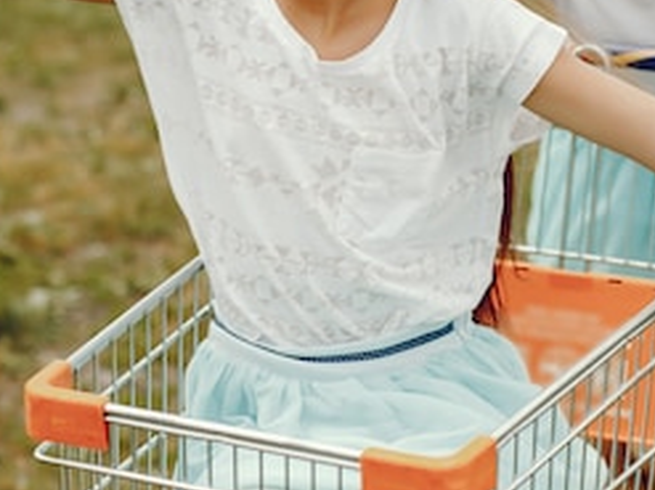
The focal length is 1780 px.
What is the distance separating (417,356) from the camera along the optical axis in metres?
2.65

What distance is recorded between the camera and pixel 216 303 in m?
2.75

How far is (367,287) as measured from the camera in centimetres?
261

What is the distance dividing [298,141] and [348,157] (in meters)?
0.08

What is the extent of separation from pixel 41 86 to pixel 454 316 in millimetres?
4918

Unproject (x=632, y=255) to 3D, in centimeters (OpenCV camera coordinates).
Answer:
(64, 2, 371)

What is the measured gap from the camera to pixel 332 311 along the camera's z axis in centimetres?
262

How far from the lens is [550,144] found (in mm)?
3634

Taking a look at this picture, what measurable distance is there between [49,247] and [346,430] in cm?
334

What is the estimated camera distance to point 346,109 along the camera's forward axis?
2.58m

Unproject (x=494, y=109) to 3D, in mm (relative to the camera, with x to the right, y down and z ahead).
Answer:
(248, -201, 2636)

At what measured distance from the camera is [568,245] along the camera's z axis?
374cm

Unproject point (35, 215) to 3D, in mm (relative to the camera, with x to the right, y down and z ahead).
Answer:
(-972, -99, 6005)

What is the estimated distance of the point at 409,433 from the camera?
256cm

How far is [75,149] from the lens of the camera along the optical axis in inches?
261

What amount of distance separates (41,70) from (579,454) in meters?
5.25
